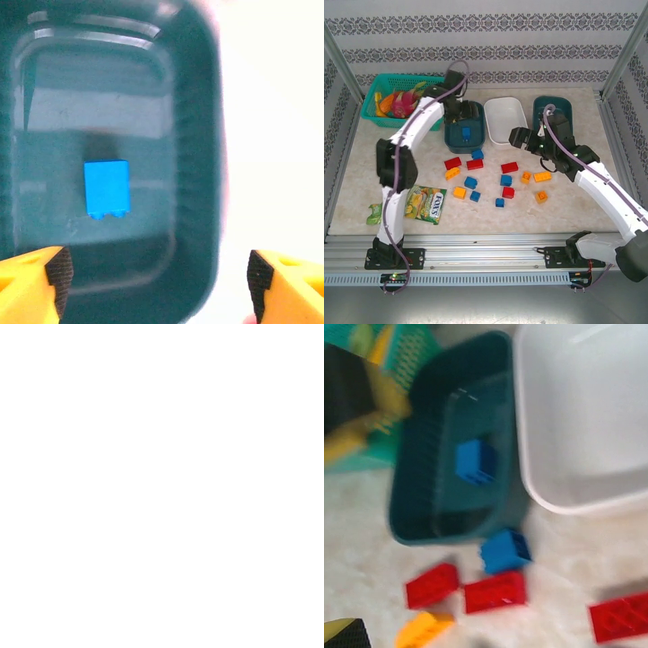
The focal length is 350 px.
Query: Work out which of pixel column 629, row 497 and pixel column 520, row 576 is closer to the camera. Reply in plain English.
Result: In this photo, of pixel column 629, row 497 and pixel column 520, row 576, the one closer to the camera is pixel column 629, row 497.
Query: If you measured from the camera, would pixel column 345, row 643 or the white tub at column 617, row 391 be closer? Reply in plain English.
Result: Measured from the camera, the closer of pixel column 345, row 643 and the white tub at column 617, row 391 is pixel column 345, row 643.
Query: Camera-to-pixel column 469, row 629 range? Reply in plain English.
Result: Pixel column 469, row 629 is at a depth of 374 mm.
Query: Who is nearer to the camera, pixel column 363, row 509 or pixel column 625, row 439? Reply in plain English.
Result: Of pixel column 363, row 509 and pixel column 625, row 439, the one in front from the camera's view is pixel column 625, row 439.
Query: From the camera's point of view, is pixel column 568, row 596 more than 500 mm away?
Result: Nope
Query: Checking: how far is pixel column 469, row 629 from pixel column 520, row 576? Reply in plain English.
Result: As the crow flies, pixel column 469, row 629 to pixel column 520, row 576 is 88 mm.
